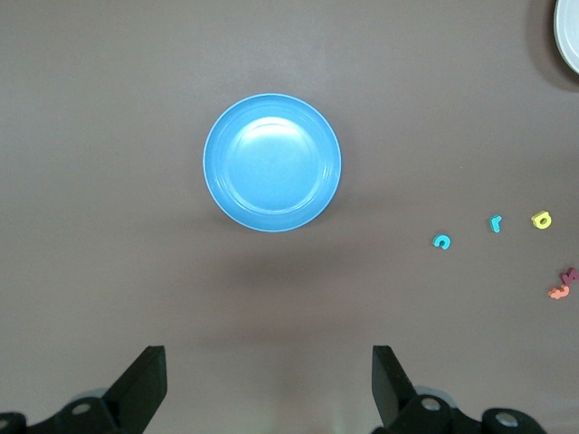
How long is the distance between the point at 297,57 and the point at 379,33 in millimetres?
119

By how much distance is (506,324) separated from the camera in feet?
1.969

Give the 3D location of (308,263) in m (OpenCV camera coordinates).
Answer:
(0.025, 0.068, 0.563)

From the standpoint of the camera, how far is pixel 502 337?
0.606 meters

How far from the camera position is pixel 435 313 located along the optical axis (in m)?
0.591

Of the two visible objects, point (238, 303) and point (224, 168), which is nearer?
point (224, 168)

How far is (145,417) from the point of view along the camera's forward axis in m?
0.127

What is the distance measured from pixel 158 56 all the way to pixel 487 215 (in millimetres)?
546

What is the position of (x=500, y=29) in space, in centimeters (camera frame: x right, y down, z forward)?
(29.2, -26.9, 48.7)

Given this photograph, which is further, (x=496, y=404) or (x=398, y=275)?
(x=496, y=404)

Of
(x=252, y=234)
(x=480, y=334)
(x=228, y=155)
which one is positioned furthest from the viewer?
(x=480, y=334)

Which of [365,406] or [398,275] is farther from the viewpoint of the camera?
[365,406]

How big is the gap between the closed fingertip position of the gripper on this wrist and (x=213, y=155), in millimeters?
390

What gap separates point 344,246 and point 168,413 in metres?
0.438

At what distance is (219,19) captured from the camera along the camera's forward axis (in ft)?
1.561

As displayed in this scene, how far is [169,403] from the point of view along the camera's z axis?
0.621 m

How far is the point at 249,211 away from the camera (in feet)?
1.740

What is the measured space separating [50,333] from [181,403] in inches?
9.94

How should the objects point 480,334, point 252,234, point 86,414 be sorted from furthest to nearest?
1. point 480,334
2. point 252,234
3. point 86,414

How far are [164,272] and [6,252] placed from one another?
24.6cm

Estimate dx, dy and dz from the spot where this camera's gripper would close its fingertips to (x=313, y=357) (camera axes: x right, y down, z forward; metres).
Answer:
(0.047, 0.174, 0.441)

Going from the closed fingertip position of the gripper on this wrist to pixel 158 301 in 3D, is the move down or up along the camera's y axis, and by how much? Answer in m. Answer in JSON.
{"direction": "down", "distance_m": 0.070}

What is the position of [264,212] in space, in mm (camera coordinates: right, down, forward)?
(-42, -12, 533)

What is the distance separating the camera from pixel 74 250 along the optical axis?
1.797 feet

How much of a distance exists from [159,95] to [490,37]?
1.560ft

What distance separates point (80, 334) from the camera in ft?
1.912

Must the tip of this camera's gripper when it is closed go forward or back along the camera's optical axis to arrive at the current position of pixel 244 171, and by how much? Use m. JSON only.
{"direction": "forward", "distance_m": 0.357}
